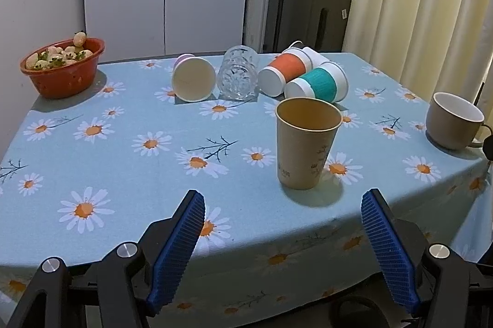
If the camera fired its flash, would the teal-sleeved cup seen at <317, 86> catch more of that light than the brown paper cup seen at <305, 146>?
no
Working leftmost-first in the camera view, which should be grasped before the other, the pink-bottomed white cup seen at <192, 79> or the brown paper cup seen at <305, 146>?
the pink-bottomed white cup
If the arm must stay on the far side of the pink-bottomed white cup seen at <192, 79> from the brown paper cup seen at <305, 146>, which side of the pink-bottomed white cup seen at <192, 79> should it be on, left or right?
left
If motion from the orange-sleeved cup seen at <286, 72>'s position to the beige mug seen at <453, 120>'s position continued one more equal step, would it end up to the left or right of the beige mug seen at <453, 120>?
right
